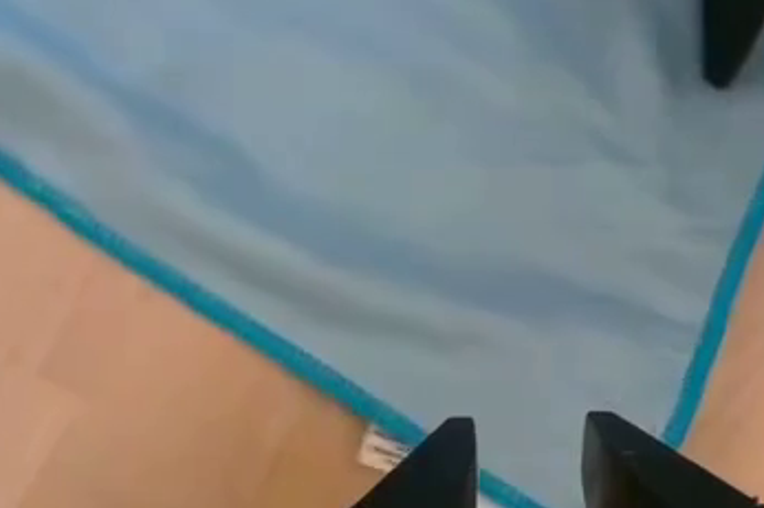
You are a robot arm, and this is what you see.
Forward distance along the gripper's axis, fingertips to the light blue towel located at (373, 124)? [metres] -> 0.103 m
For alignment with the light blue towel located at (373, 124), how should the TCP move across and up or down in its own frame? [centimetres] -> left 3.2 cm, then up 4.1 cm
